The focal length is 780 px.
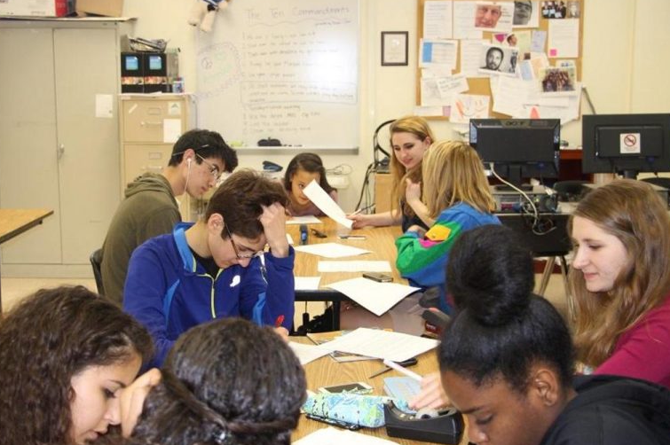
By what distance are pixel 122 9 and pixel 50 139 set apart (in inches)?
46.5

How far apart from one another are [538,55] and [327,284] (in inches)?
151

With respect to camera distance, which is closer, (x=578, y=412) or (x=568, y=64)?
(x=578, y=412)

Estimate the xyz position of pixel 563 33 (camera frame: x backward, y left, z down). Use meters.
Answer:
(-6.13, -1.79, -1.48)

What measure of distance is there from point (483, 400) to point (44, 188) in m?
5.40

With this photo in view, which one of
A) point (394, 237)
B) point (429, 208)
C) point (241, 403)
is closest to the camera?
point (241, 403)

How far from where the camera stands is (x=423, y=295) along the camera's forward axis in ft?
9.22

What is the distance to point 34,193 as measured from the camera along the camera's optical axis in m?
5.99

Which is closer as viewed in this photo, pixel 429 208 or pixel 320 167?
pixel 429 208

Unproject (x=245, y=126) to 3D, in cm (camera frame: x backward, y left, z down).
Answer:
(-623, 72, -77)

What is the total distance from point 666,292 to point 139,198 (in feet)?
6.28

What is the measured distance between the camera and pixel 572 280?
6.93 ft

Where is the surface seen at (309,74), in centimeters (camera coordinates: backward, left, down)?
(-616, 20, -118)

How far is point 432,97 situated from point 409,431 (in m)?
4.75

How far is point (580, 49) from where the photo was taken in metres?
6.14

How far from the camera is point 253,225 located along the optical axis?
2177 mm

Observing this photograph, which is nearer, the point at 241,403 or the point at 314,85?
the point at 241,403

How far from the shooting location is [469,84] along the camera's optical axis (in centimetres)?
614

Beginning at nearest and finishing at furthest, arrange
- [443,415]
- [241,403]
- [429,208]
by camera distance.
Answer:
1. [241,403]
2. [443,415]
3. [429,208]

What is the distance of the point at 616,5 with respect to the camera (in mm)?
6144

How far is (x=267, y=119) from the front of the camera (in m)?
6.22

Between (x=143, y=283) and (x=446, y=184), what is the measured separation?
140 cm

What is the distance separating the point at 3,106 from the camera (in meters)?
5.91
